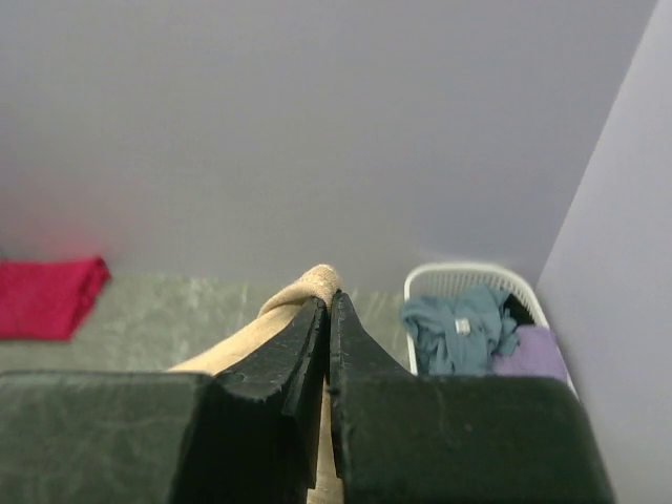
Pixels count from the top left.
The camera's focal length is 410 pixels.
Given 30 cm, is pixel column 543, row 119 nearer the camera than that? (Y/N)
N

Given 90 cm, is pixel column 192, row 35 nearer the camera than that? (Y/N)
Y

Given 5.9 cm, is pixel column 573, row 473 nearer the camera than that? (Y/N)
Y

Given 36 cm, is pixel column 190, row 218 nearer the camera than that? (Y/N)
N

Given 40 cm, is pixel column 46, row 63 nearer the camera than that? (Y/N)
N

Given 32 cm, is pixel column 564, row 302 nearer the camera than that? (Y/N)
N

